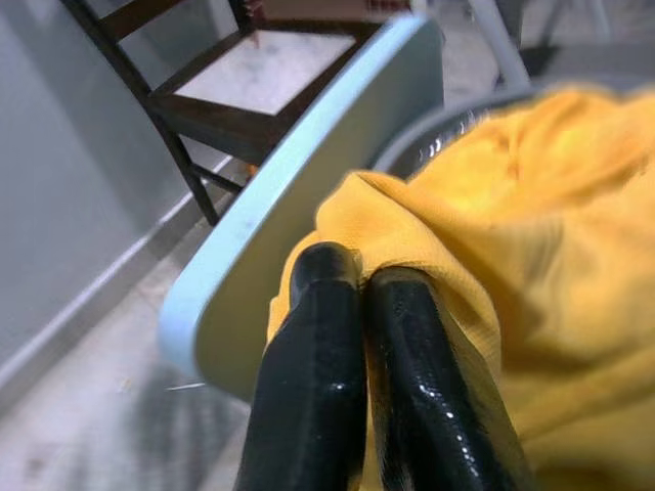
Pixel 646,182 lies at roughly 18.8 centimetres from the camera.
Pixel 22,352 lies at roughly 94.6 centimetres from the camera.
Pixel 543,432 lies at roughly 13.2 centimetres from the camera.
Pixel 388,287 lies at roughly 7.6 centimetres from the camera.
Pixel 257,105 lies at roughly 76.0 centimetres from the camera.
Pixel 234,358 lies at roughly 25.8 centimetres from the camera.
